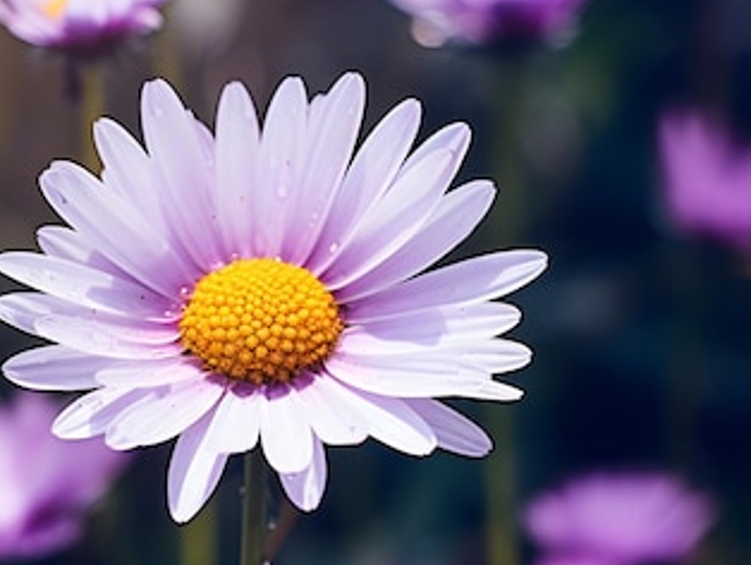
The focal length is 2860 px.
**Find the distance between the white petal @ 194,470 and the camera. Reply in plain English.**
It's about 22.1 cm away.

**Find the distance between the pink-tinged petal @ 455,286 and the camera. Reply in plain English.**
It's about 23.2 cm away.

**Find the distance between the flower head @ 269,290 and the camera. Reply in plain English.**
It's about 23.3 cm away.

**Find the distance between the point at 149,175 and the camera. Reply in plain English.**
It's about 23.2 cm away.

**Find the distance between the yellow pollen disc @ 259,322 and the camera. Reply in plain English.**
It's about 23.1 cm away.

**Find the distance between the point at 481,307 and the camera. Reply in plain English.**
It's about 22.7 cm away.

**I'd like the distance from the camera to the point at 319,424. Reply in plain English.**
It's roughly 22.1 cm from the lens.

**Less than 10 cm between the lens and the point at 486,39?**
no

